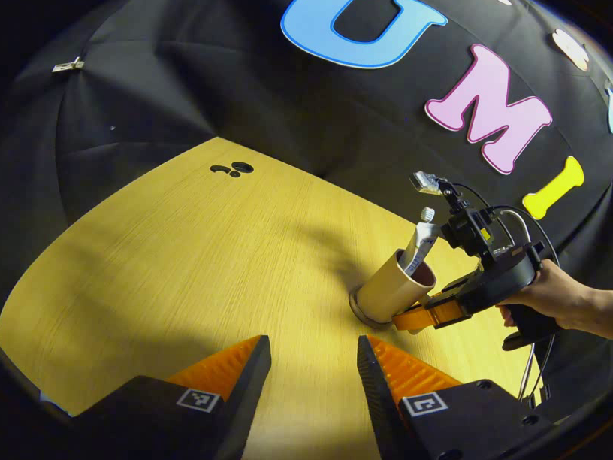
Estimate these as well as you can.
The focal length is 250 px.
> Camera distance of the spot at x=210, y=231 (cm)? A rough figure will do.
about 33 cm
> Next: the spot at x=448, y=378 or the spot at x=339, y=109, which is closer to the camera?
the spot at x=448, y=378
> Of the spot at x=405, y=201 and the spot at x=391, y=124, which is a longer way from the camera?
the spot at x=405, y=201
